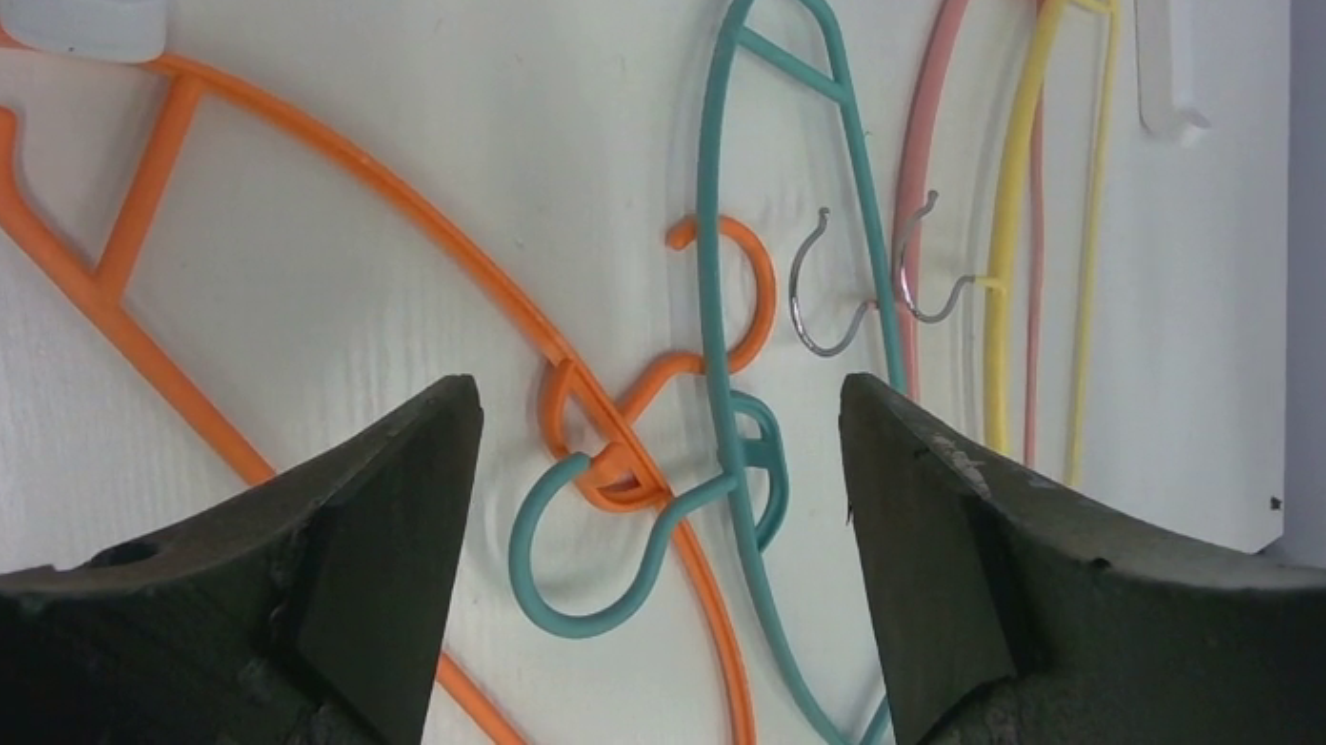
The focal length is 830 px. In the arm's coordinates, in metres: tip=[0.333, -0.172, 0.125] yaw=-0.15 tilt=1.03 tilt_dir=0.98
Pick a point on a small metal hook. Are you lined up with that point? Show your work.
Small metal hook: at (825, 353)
Where the gripper would land, going straight down: (436, 357)
Offset right in the picture ≈ 0.161 m
Offset up in the picture ≈ -0.006 m
Picture right, in the arm's axes = (cos(yaw), sin(yaw)) = (cos(-0.15), sin(-0.15)) = (0.989, -0.149)
Picture up, in the arm's axes = (-sin(yaw), cos(yaw)) = (0.149, 0.989)
Move = offset right × picture right + offset up × picture up = 0.161 × (0.989, -0.149) + (-0.006) × (0.149, 0.989) = (0.158, -0.030) m
Goal = tip + move = (0.333, -0.172) + (0.158, -0.030) = (0.491, -0.202) m
Length of the move = √(0.158² + (-0.030)²) = 0.161 m
Lined up (within 0.02 m)? 0.161 ≥ 0.02, so no
